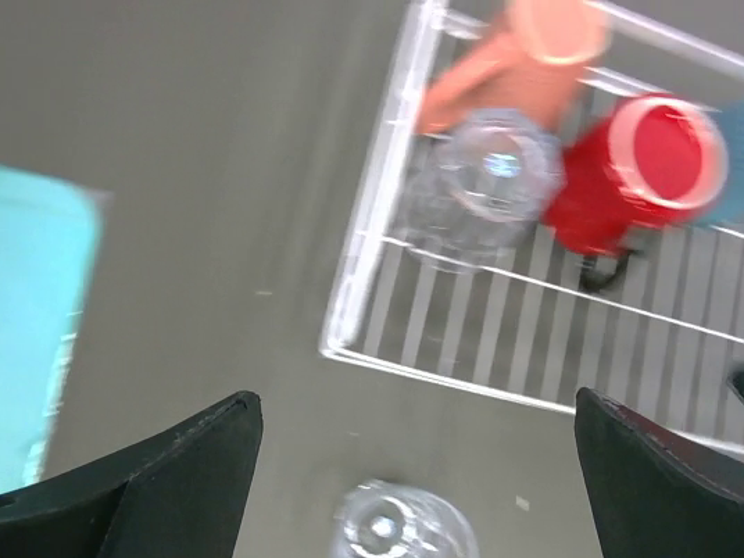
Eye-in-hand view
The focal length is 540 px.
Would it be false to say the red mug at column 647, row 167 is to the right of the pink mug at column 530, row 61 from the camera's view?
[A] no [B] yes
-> [A]
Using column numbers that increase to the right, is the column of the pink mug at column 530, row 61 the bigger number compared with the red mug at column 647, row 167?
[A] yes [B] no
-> [B]
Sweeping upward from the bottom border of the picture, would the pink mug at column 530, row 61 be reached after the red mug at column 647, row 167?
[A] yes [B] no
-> [A]
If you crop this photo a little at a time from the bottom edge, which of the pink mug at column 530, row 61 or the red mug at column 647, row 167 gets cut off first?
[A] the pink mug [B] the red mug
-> [B]
